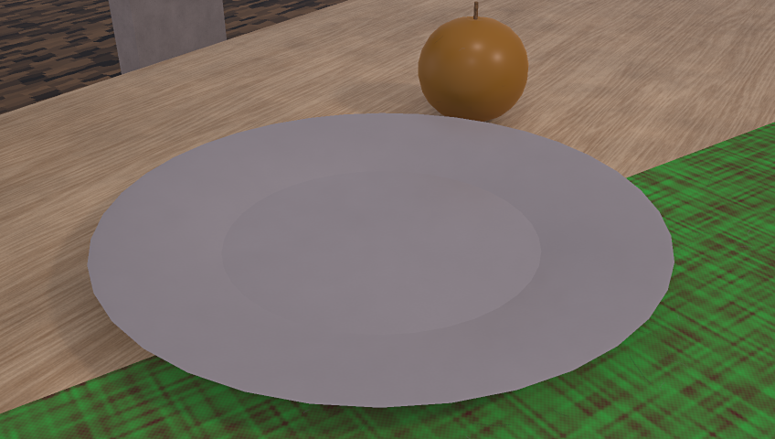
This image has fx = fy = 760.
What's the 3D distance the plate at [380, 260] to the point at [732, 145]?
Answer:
9.6 inches
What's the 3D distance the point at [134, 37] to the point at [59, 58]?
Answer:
43.8 inches
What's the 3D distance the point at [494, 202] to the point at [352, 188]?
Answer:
2.9 inches
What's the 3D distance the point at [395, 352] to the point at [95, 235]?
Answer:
5.7 inches
